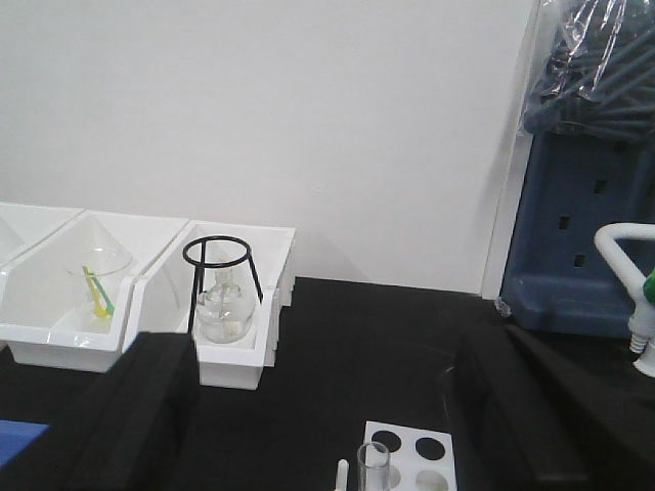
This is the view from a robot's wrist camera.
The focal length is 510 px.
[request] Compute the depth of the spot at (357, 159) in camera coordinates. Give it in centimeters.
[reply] Around 73.5 centimeters.
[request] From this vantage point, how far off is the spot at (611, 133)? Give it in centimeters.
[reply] Around 60.4 centimeters.
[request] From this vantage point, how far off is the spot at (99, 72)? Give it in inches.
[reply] Around 28.5 inches.
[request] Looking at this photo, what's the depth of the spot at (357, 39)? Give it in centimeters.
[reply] Around 67.0 centimeters.
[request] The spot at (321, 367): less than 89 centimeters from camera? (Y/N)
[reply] Y.
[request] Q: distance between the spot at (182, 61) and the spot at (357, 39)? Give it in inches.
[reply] Around 9.6 inches.
